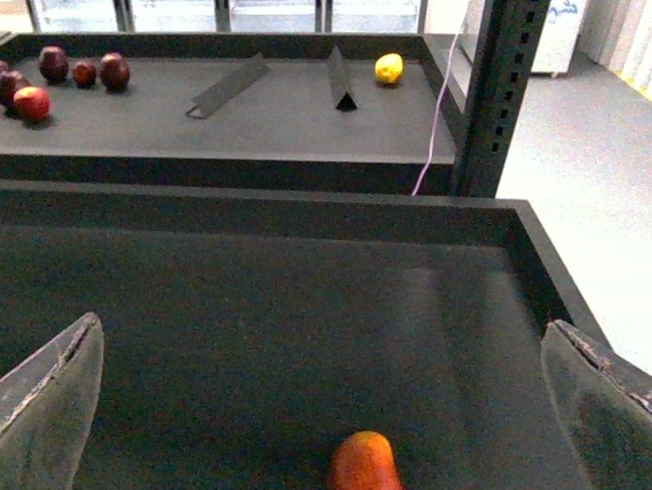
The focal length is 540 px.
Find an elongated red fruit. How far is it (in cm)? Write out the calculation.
Position in the image: (365, 489)
Endpoints: (329, 481), (400, 481)
Size in pixels = 400 - 329 = 71 px
True size ~ 6.1 cm
Distance from the camera = focal length * true size / size in pixels = 540 * 6.1 / 71 = 46.4 cm
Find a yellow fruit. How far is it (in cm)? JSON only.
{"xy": [389, 66], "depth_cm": 129.2}
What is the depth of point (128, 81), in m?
1.312
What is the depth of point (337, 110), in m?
1.178
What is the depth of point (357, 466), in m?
0.465
